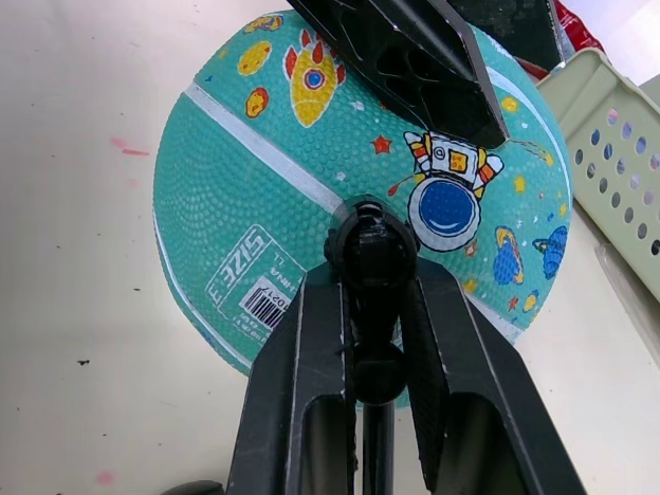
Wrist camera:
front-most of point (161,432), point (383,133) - point (383,133)
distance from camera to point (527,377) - 62 millimeters
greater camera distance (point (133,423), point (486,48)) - point (133,423)
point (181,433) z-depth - 174 millimeters
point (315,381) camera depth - 61 millimeters
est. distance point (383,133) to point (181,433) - 149 millimeters
